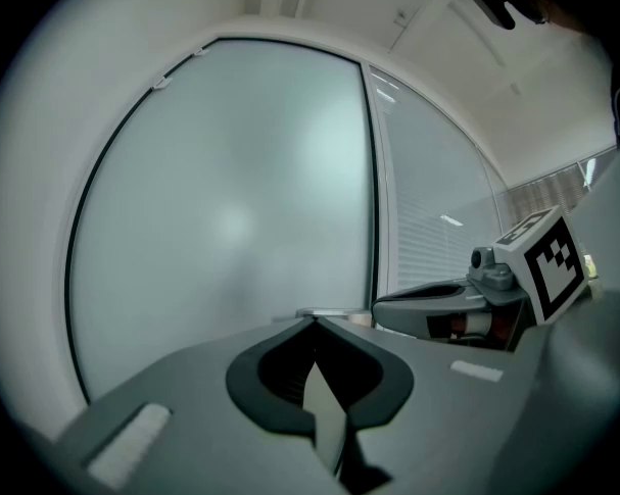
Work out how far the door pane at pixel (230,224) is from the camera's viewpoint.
0.292 meters
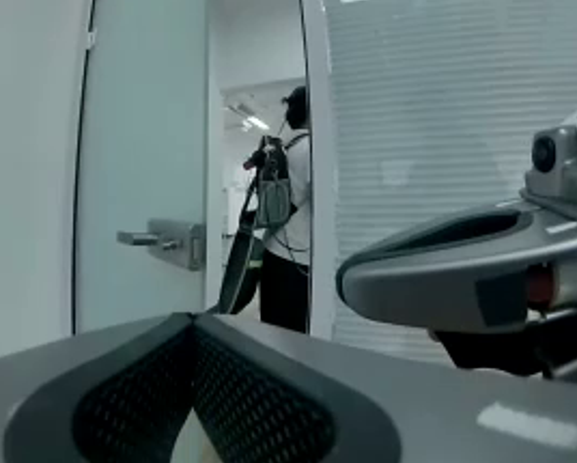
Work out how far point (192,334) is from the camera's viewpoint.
0.106 meters
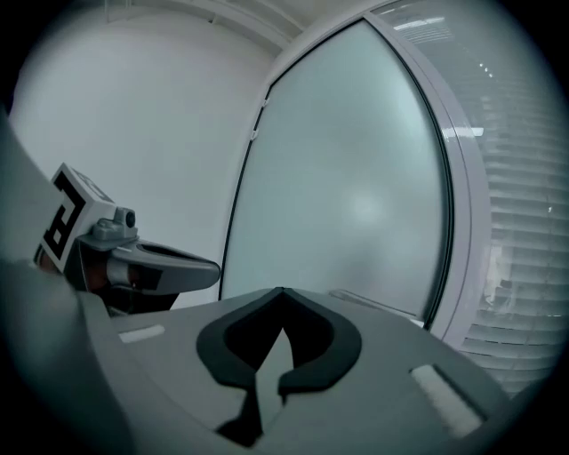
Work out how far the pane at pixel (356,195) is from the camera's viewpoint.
0.236 meters
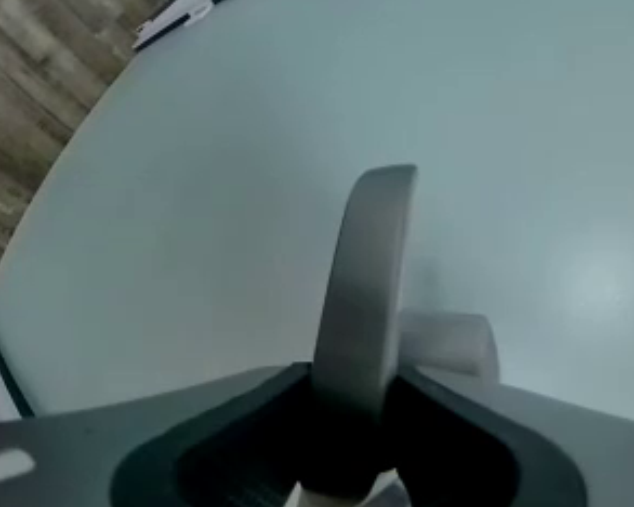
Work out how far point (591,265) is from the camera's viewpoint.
0.126 meters
